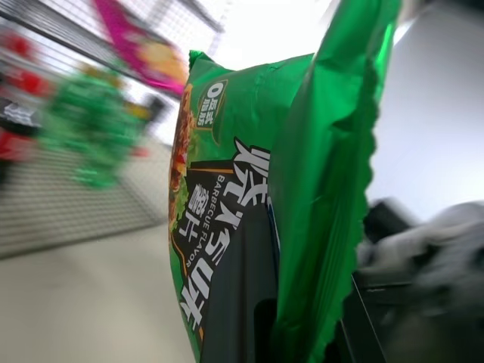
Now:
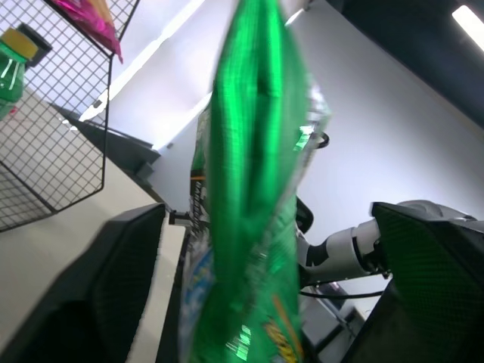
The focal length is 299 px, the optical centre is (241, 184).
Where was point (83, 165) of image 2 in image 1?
hidden
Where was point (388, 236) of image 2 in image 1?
on the gripper
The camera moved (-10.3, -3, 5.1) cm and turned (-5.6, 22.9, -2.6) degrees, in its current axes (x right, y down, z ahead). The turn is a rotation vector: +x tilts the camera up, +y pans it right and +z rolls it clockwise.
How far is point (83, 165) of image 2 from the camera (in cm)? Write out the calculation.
Match in image 1: hidden, so can't triangulate
Depth by eye ~ 60.1 cm
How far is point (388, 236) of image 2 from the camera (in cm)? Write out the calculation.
Match in image 1: it moves with the camera, so can't triangulate
Depth by eye ~ 9.2 cm
